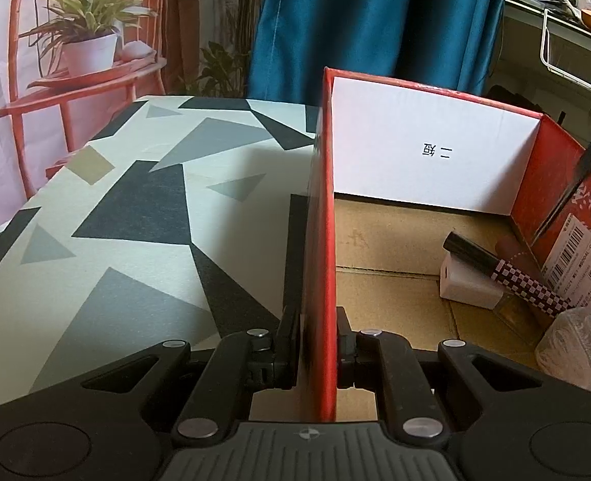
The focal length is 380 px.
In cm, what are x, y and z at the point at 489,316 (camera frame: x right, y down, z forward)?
(15.6, 6.3, 27.5)

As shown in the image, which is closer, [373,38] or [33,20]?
[373,38]

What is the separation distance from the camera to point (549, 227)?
0.296 meters

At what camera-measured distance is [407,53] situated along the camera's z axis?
56.9cm

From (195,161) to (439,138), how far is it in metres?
0.268

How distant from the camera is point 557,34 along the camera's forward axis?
557mm

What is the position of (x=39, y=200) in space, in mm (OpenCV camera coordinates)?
(-276, -39, 342)

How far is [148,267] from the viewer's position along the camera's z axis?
0.293 metres

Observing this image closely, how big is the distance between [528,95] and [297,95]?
946 mm

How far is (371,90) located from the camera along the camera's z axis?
31.7 cm

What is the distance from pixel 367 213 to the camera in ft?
1.195

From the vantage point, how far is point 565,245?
270 mm

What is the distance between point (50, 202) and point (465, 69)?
65.4cm

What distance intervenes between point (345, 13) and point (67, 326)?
0.538m

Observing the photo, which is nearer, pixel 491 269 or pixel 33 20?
pixel 491 269

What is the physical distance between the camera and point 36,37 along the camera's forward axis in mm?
611

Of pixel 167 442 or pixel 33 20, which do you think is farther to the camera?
pixel 33 20

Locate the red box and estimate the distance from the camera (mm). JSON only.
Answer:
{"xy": [420, 164], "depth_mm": 350}
